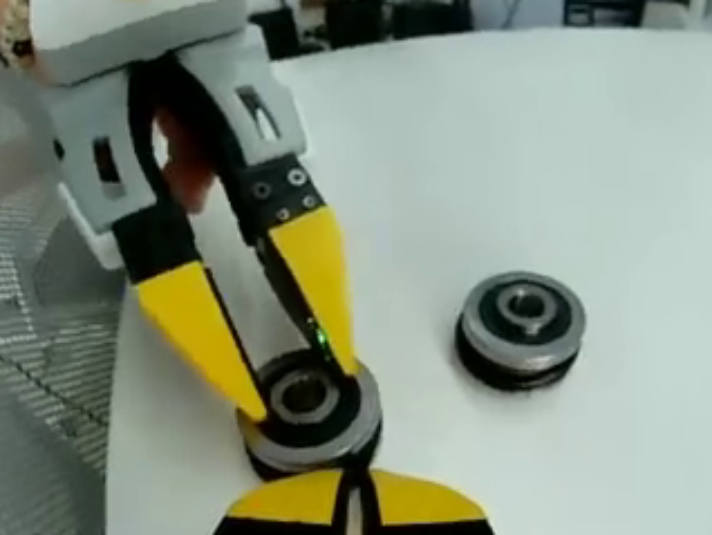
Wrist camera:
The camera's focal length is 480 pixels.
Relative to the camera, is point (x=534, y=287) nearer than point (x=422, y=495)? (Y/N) N
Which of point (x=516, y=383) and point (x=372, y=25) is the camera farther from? Point (x=372, y=25), by depth.
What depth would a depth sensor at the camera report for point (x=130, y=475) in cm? The depth is 13.1 cm.
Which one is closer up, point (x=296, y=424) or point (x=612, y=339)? Looks like point (x=296, y=424).
